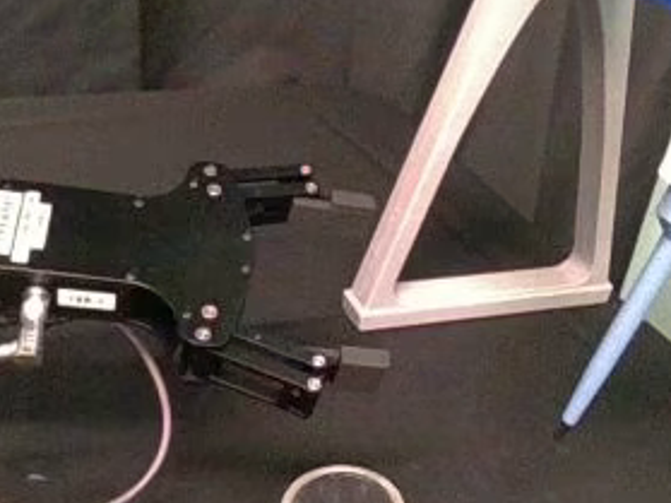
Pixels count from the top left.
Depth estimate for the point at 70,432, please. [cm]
41 centimetres
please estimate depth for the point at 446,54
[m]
0.85 metres
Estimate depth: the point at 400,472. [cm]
43 centimetres
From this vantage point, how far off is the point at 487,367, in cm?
51 centimetres
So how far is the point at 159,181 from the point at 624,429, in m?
0.34 metres
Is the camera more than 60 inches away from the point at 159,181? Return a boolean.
false
